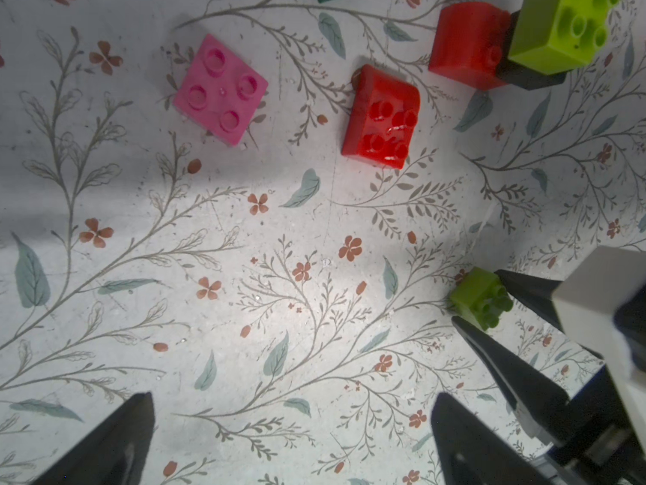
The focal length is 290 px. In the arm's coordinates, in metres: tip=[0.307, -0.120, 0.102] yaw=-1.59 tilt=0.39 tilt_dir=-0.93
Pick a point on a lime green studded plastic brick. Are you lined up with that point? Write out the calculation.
Lime green studded plastic brick: at (562, 32)
Where the gripper would land: (245, 299)
Offset right in the picture ≈ 0.139 m
Offset up in the picture ≈ 0.128 m
Picture right, in the arm's axes = (cos(yaw), sin(yaw)) = (cos(-1.59), sin(-1.59)) = (-0.019, -1.000)
Picture up, in the arm's axes = (-sin(yaw), cos(yaw)) = (1.000, -0.019)
Move = offset right · picture right + offset up · picture up = 0.139 · (-0.019, -1.000) + 0.128 · (1.000, -0.019) = (0.125, -0.141) m
Goal = tip + move = (0.307, -0.120) + (0.125, -0.141) = (0.432, -0.261) m
Length of the move = √(0.125² + (-0.141)²) = 0.188 m
Lined up (within 0.02 m)? 0.188 ≥ 0.02, so no
